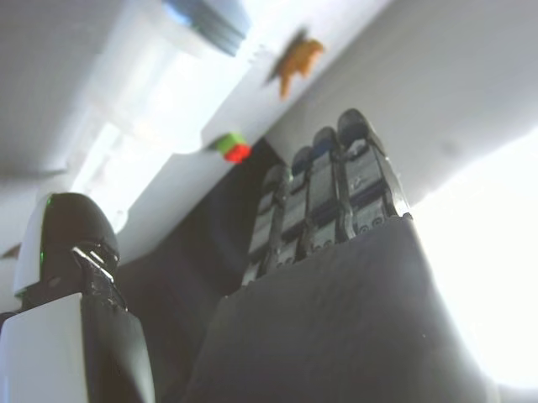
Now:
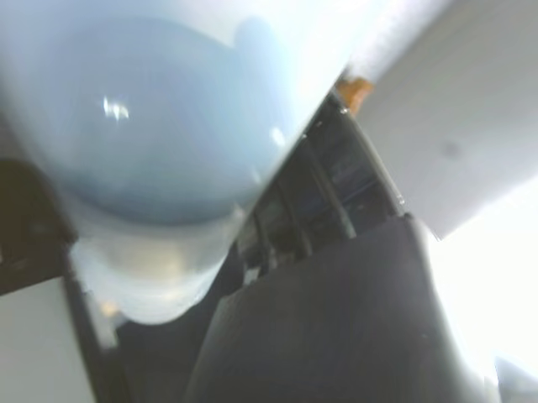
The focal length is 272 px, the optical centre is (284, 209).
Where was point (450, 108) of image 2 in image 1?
[402, 102]
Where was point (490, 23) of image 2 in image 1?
[437, 28]
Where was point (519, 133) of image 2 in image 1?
[458, 129]
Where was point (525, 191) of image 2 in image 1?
[461, 182]
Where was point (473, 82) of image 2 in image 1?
[421, 79]
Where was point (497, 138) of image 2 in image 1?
[439, 131]
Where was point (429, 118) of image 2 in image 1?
[384, 110]
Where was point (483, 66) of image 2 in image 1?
[430, 66]
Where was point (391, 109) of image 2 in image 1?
[352, 99]
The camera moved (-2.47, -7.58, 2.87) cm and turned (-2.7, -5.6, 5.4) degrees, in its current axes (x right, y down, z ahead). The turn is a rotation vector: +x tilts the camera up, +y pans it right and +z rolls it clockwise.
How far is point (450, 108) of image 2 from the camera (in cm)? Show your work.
Match in image 1: (402, 102)
Lens distortion: small
With the camera's turn undone = (402, 102) rotated by (2.7, 5.6, -5.4) degrees = (426, 69)
Disparity in y = 69 - 108 = -39 px
Pixels from centre = 69 - 209 = -140 px
Depth = (focal length * move down - pixels from centre * move ahead) / disparity = (272 * (-7.58) - (-140) * 2.87) / (-39) = (-2061.76 - (-401.8)) / (-39) = -1659.96 / (-39) = 42.6 cm
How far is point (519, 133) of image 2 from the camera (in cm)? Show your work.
Match in image 1: (458, 129)
Lens distortion: small
With the camera's turn undone = (458, 129) rotated by (2.7, 5.6, -5.4) degrees = (492, 90)
Disparity in y = 90 - 133 = -43 px
Pixels from centre = 90 - 209 = -119 px
Depth = (focal length * move down - pixels from centre * move ahead) / disparity = (272 * (-7.58) - (-119) * 2.87) / (-43) = (-2061.76 - (-341.53)) / (-43) = -1720.23 / (-43) = 40.0 cm
